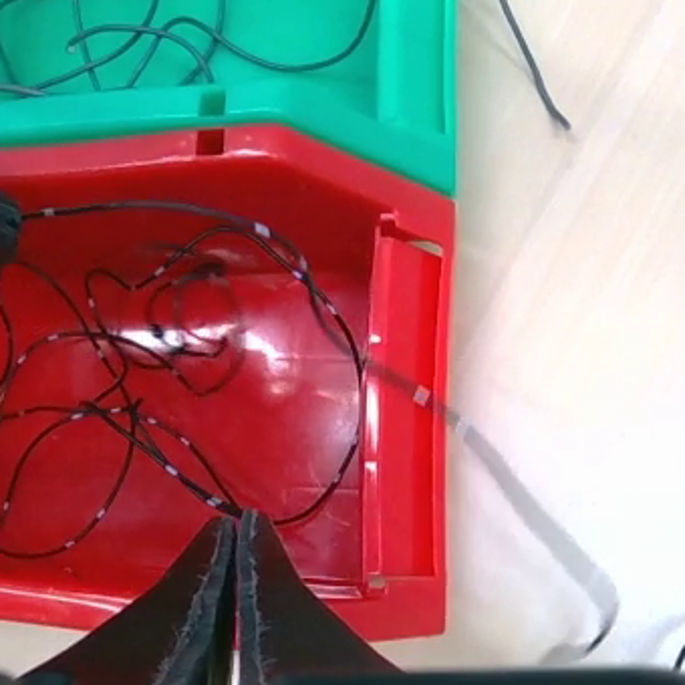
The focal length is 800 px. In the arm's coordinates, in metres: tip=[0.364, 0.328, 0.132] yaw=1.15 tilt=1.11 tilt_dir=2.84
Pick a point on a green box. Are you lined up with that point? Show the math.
Green box: at (295, 1)
Where the gripper would land if lowered straight down: (328, 562)
Gap right in the picture ≈ -0.004 m
Gap up in the picture ≈ 0.193 m
Picture right, in the arm's axes = (cos(yaw), sin(yaw)) = (cos(1.15), sin(1.15)) = (0.408, 0.913)
Picture up, in the arm's axes = (-sin(yaw), cos(yaw)) = (-0.913, 0.408)
Move = gap right × picture right + gap up × picture up = -0.004 × (0.408, 0.913) + 0.193 × (-0.913, 0.408) = (-0.178, 0.075) m
New position = tip + move = (0.364, 0.328) + (-0.178, 0.075) = (0.186, 0.403) m
Length of the move = √((-0.178)² + 0.075²) = 0.193 m
Lined up (within 0.02 m)? 0.193 ≥ 0.02, so no
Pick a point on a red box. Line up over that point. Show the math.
Red box: at (375, 232)
Where the gripper would land if lowered straight down: (328, 562)
Gap right in the picture ≈ 0.023 m
Gap up in the picture ≈ 0.088 m
Picture right, in the arm's axes = (cos(yaw), sin(yaw)) = (cos(1.15), sin(1.15)) = (0.408, 0.913)
Picture up, in the arm's axes = (-sin(yaw), cos(yaw)) = (-0.913, 0.408)
Move = gap right × picture right + gap up × picture up = 0.023 × (0.408, 0.913) + 0.088 × (-0.913, 0.408) = (-0.071, 0.057) m
New position = tip + move = (0.364, 0.328) + (-0.071, 0.057) = (0.293, 0.385) m
Length of the move = √((-0.071)² + 0.057²) = 0.091 m
Lined up to begin with (within 0.02 m)? 0.091 ≥ 0.02, so no
